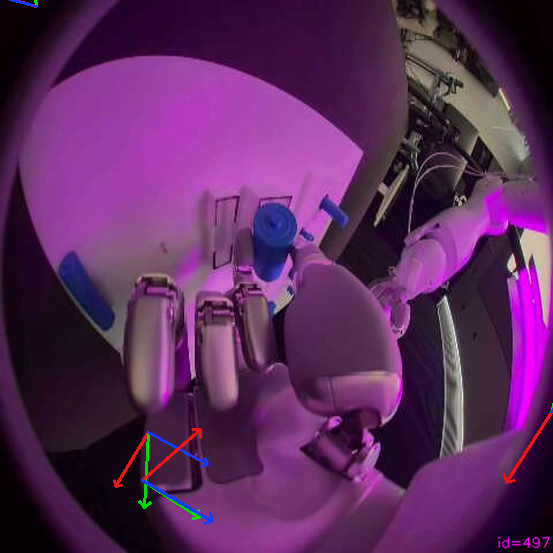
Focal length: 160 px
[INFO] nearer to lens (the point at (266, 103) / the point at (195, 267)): The point at (266, 103)
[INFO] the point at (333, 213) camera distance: 203 mm
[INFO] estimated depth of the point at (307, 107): 105 mm
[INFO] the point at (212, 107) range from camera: 65 mm
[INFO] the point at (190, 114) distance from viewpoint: 60 mm
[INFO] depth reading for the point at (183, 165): 75 mm
